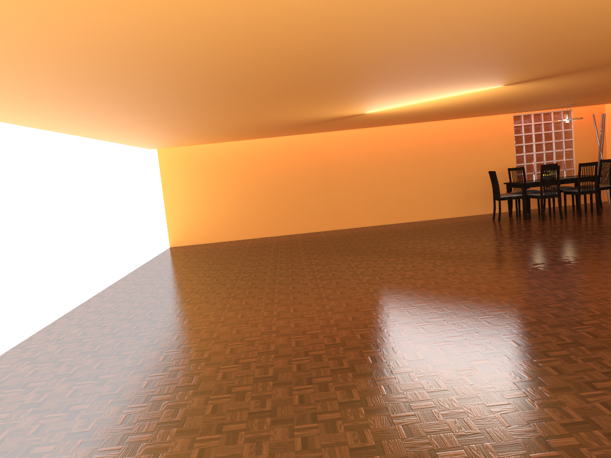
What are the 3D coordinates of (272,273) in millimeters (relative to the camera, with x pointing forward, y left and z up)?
(5921, 371, -497)

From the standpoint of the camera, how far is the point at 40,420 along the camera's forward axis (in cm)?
262

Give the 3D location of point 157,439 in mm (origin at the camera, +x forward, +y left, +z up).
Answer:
(2303, 645, -915)

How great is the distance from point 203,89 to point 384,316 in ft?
6.67

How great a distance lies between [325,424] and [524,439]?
0.79m

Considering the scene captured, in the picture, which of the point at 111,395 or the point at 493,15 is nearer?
the point at 493,15

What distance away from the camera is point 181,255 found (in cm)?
819

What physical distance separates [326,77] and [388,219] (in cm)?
609

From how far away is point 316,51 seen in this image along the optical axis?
281 cm

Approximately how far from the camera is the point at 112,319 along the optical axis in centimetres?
452

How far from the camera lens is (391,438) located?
6.92 feet

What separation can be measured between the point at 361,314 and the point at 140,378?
1629 mm

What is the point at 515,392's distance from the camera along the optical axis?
240 cm

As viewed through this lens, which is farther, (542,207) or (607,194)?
(607,194)

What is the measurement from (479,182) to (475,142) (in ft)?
2.31

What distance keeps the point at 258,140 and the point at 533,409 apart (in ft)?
25.1

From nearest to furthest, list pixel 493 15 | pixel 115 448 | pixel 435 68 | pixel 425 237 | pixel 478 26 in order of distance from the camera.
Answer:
pixel 115 448, pixel 493 15, pixel 478 26, pixel 435 68, pixel 425 237

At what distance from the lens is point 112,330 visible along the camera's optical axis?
419cm

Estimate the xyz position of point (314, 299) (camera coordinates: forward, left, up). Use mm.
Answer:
(4538, -74, -601)

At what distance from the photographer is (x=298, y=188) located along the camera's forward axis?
9402 mm

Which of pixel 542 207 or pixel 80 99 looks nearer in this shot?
pixel 80 99

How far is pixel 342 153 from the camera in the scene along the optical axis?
9.37 m

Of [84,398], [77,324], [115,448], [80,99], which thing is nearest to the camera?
[115,448]
